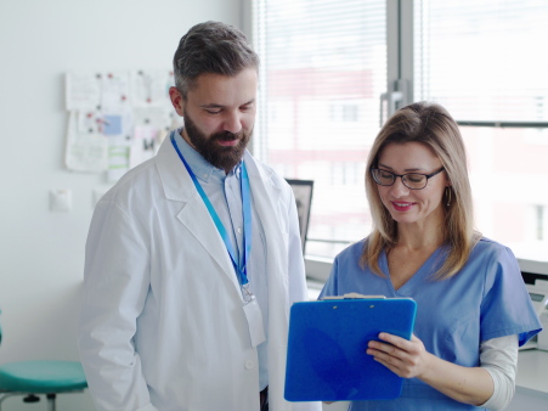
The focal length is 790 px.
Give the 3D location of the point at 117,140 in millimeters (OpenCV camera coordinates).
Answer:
(-725, -301, 3665)

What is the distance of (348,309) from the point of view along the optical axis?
4.84ft

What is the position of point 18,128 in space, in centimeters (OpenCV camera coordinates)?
(-109, -33, 340)

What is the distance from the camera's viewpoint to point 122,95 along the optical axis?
12.0ft

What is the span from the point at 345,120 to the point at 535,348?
4.84ft

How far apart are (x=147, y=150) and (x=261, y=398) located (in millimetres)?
2135

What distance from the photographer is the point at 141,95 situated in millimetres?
3720

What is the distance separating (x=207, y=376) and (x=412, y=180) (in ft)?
1.98

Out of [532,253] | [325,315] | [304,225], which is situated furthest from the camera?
[304,225]

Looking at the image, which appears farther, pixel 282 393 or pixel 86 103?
pixel 86 103

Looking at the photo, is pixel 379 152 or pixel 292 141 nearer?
pixel 379 152

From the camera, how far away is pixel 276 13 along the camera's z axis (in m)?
3.89

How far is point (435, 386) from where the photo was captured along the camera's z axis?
1570 mm

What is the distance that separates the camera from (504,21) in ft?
9.54

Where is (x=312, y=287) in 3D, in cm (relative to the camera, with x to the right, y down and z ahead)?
(17, 36, 345)

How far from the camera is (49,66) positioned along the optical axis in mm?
3463

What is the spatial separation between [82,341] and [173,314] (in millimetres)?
195

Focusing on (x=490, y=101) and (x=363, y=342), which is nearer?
(x=363, y=342)

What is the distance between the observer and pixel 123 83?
3.66m

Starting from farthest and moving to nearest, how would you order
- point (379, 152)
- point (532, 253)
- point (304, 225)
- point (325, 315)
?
point (304, 225) > point (532, 253) > point (379, 152) > point (325, 315)

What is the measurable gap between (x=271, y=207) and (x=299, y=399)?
0.47 metres

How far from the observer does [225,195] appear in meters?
1.78

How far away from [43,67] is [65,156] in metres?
0.40
